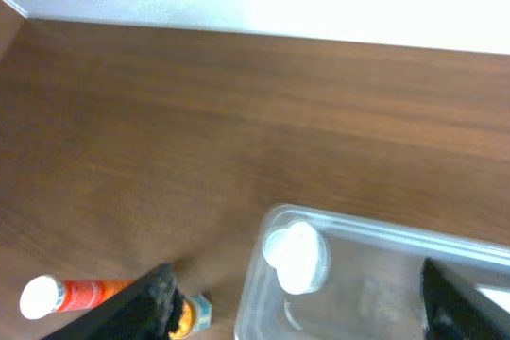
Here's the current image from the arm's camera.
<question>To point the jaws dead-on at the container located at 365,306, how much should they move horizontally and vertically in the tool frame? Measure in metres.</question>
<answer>Right: 0.09 metres and down: 0.20 metres</answer>
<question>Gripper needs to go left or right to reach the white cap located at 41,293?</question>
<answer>Left</answer>
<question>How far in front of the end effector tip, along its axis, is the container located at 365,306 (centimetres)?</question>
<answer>17 centimetres</answer>
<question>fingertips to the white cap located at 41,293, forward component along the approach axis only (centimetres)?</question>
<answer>13 centimetres</answer>
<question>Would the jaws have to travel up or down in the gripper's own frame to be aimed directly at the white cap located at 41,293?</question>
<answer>Down</answer>
